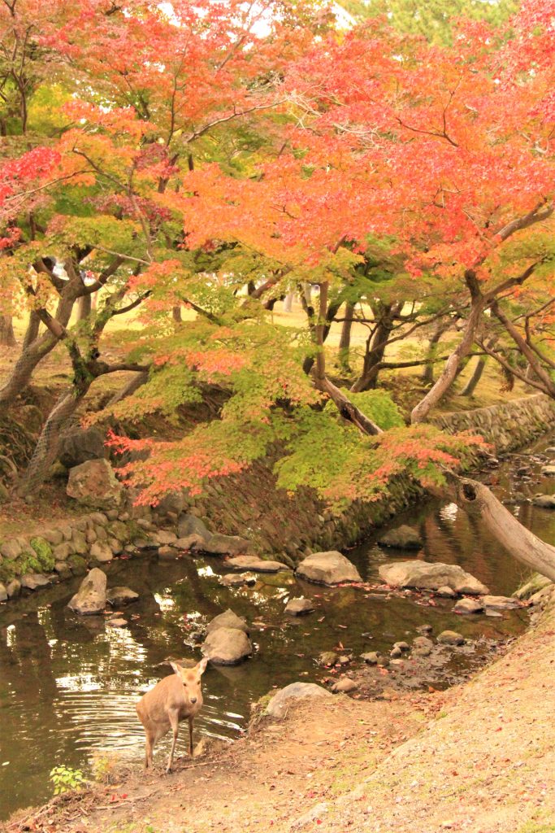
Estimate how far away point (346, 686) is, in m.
11.414
